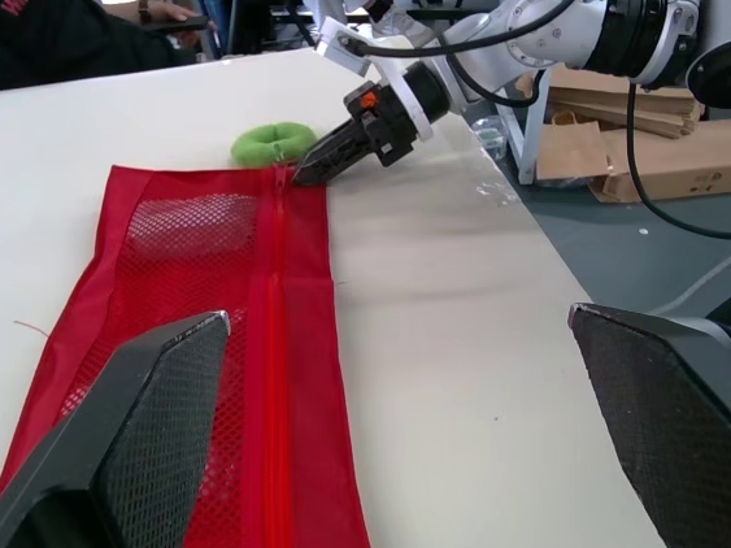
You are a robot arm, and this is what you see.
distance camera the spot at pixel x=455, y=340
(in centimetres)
It's about 29.1 cm away.
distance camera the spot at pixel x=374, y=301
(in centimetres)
It's about 31.6 cm away.
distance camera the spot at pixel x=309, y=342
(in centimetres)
It's about 28.6 cm away.
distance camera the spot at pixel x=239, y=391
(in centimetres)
It's about 25.6 cm away.
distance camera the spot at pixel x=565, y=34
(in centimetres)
It's about 34.2 cm away.
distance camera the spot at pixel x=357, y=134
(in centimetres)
It's about 39.1 cm away.
